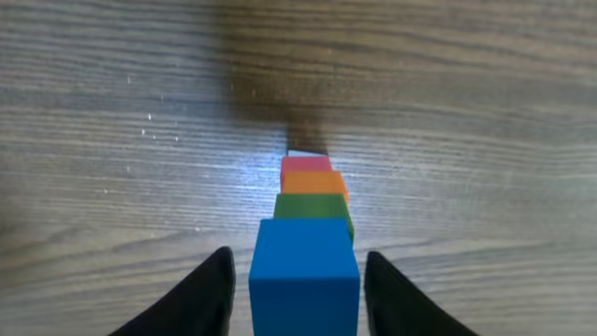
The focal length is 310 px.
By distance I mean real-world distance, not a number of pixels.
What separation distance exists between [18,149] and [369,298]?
229mm

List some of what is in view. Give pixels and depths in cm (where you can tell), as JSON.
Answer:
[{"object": "pink cube", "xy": [305, 164]}, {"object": "blue cube", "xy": [305, 280], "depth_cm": 7.4}, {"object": "green cube", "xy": [313, 205]}, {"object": "orange cube", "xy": [313, 182]}]

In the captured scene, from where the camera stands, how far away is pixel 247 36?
172 mm

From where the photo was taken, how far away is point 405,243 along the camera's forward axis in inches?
8.67

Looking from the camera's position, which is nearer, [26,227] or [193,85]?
[193,85]

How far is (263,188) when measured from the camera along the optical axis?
8.02 inches

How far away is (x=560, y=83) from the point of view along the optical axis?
18.3 centimetres

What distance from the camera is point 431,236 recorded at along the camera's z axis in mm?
218

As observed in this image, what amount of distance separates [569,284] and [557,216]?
0.213ft

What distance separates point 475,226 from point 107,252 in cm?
26.5

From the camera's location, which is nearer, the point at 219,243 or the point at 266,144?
the point at 266,144

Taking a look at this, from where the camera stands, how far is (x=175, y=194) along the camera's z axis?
20.4 cm

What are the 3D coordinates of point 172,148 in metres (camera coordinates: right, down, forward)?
(-0.080, -0.012, 0.193)

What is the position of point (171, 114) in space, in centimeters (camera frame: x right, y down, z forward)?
(-7.7, -3.3, 18.6)

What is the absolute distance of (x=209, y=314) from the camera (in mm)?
76

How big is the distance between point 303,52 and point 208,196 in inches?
4.32

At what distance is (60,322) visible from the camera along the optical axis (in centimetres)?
24.0

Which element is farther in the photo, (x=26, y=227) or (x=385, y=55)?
(x=26, y=227)
